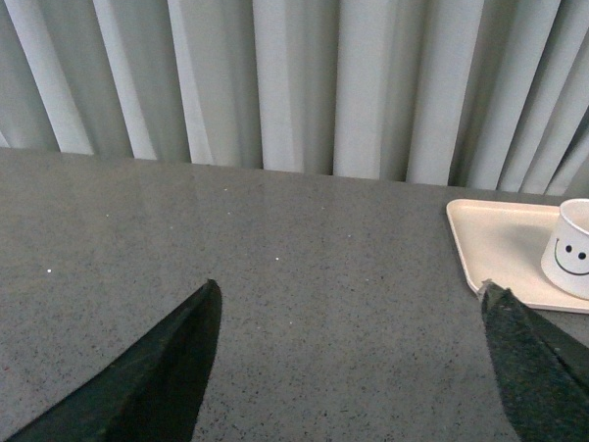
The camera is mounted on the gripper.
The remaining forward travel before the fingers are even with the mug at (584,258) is 10 in.
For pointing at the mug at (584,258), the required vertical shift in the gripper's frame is down.
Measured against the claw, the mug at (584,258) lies right.
